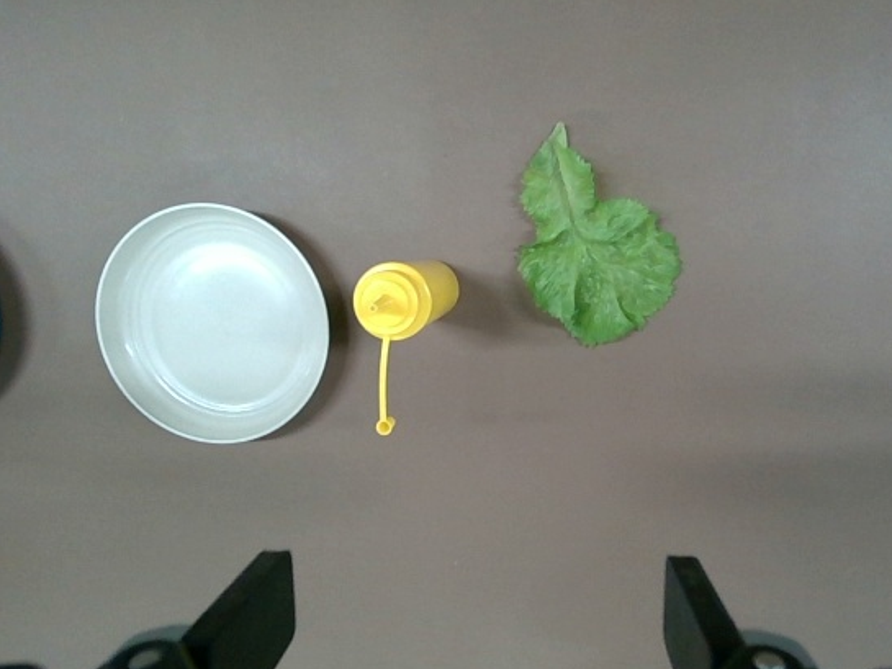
1. Up or down in my own frame, to aim at the lettuce?
up
2. Approach-axis distance from fingertips to the lettuce, please. I need it in inches. Roughly is fine. Leave out the unit.
14
3. Could you work out how far sideways the hand has to go to line up with the lettuce, in inches? Roughly is fine. Leave out the unit. Count left as positive.
-3
